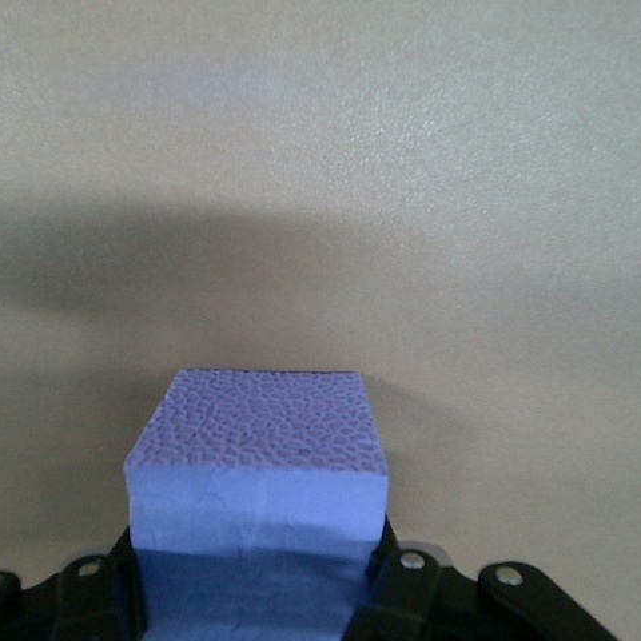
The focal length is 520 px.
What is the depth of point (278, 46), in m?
0.143
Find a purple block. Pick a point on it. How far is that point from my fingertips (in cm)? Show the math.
Where the fingertips would meet: at (264, 510), depth ~ 16.4 cm
Purple block: at (258, 468), depth ~ 10.9 cm
Ahead = object depth - fingertip depth = 10.9 - 16.4 = -5.5 cm
Right of the fingertips ~ 0.2 cm
Down from the fingertips ~ -2.9 cm
Total distance = sqrt(ahead**2 + right**2 + down**2) = sqrt((-5.5)**2 + 0.2**2 + (-2.9)**2) = 6.2 cm
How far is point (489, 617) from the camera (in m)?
0.101
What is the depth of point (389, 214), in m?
0.154
